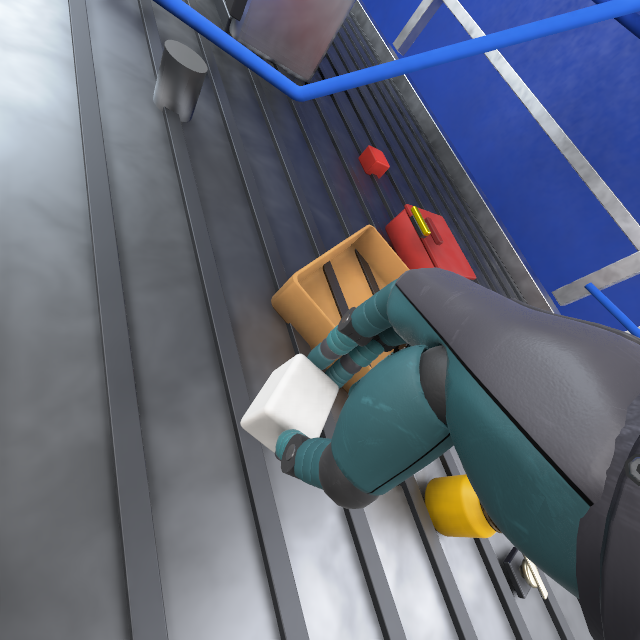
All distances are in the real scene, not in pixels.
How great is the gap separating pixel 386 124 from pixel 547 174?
1.622 m

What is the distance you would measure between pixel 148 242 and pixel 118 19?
0.347 meters

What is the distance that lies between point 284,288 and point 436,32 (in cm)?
318.6

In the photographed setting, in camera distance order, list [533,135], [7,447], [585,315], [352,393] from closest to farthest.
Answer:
[352,393] < [7,447] < [585,315] < [533,135]

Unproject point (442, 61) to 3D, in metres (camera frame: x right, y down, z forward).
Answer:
(0.189, -0.398, 0.475)

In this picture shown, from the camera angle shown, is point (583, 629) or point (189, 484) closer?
point (189, 484)

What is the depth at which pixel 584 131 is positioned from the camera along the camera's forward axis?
69.30 inches

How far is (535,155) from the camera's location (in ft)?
6.365

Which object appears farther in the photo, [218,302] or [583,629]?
[583,629]

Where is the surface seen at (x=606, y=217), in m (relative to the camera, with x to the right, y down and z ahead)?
(1.583, -0.566, 1.703)

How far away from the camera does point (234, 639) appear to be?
187 mm

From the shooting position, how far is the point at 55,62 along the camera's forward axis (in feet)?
0.993

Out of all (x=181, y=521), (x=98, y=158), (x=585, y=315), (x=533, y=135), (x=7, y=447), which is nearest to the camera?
(x=7, y=447)

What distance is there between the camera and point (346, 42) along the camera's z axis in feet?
3.293

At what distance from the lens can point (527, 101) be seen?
3.895 feet

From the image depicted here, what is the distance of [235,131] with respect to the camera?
41.3cm

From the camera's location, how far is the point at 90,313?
221 millimetres

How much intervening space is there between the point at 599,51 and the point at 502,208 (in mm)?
878

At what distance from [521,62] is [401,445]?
284.1 cm

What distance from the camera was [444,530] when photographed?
305mm

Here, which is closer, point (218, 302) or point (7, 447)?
point (7, 447)

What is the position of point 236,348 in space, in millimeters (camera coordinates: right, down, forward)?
(-72, 25, 267)

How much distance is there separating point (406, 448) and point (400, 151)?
92.0cm
